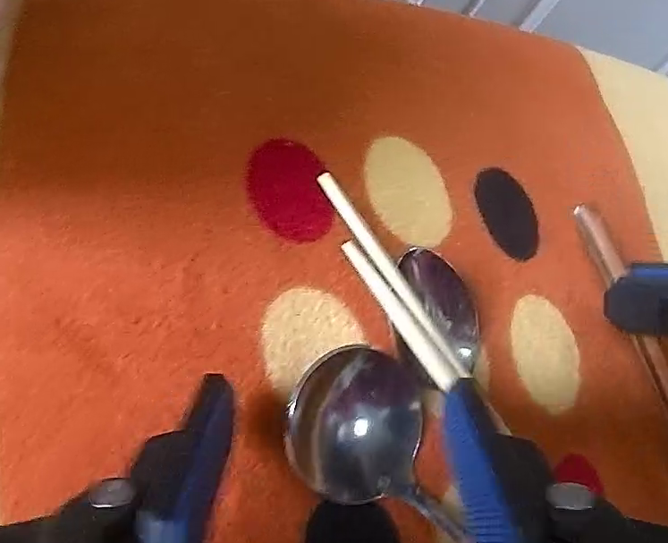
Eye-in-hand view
What's the depth to pixel (59,367) in centimeters? 12.5 cm
How far off is pixel (299,538) from whoever took this picture in centimeters? 12.9 cm
How much further away from here is pixel (156,37) than pixel (385,495) in centimeters? 3.3 cm
Report the depth value at pixel (638,480). Measure in centimeters. 16.9 cm
what depth is pixel (435,488) at
Measure in centimeters. 14.6 cm
Tell me the distance from the viewpoint to pixel (158,228). Measure in centimeters. 14.8 cm
